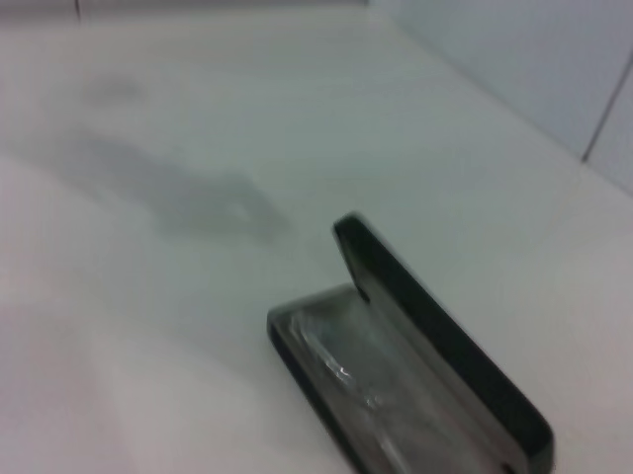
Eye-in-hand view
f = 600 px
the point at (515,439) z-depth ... 10.2 inches
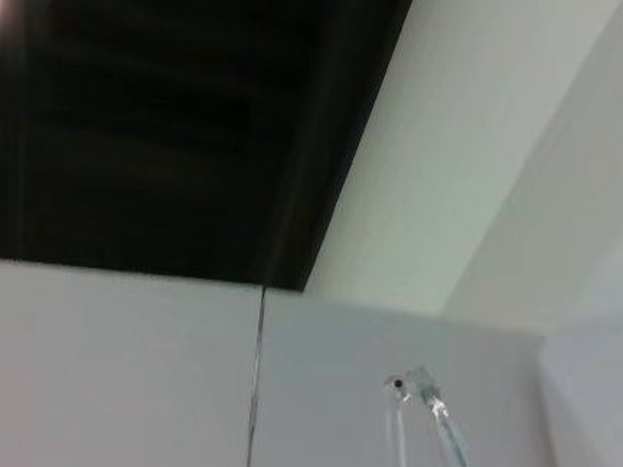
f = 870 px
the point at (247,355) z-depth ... 42.1 inches
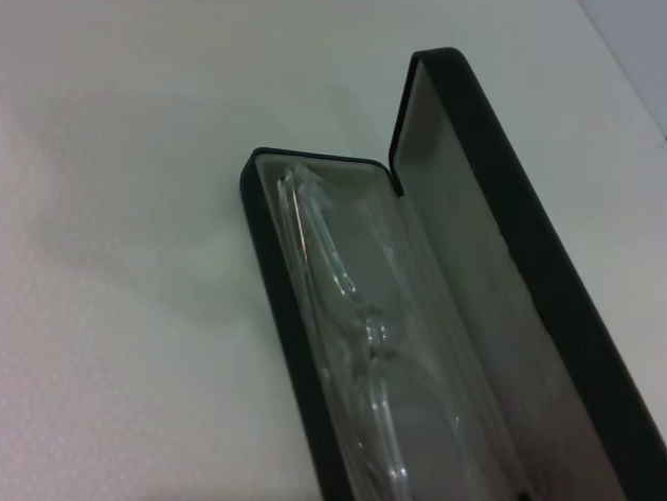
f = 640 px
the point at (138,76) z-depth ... 9.5 inches
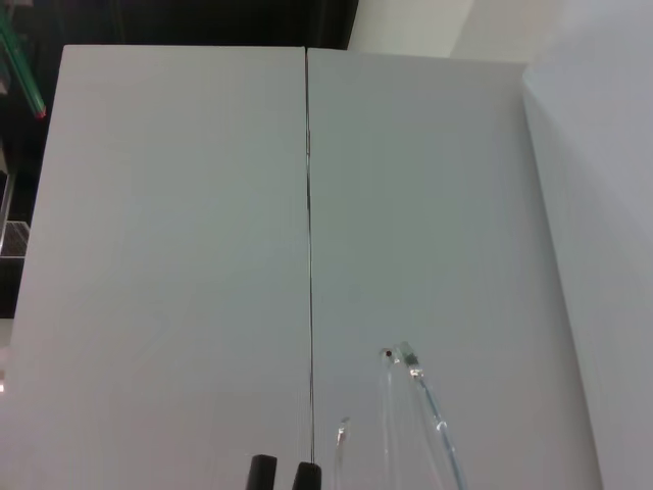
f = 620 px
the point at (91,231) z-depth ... 33.7 inches
